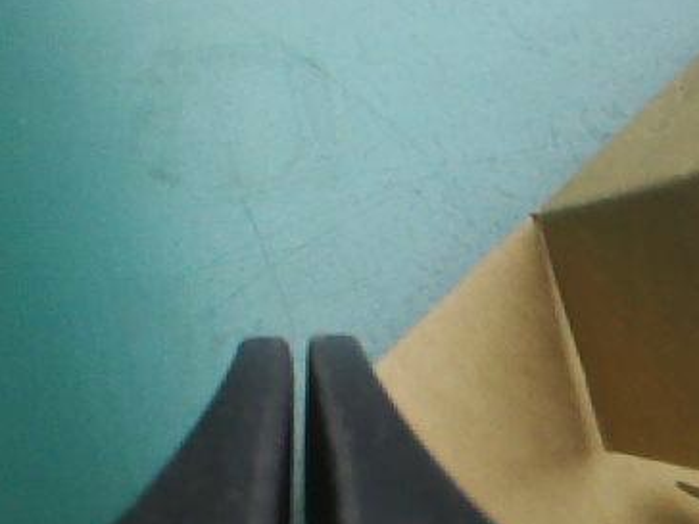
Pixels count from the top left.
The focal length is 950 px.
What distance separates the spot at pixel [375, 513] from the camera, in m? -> I'd estimate 0.081 m.
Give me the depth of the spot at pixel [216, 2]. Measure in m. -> Looks like 0.443 m.
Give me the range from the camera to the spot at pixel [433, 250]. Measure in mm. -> It's about 413 mm away.
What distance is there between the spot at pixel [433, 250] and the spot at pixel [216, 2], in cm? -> Somewhere around 15.8 cm.
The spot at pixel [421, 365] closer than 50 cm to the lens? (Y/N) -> Y
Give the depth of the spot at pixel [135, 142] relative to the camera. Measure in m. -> It's about 0.417 m away.
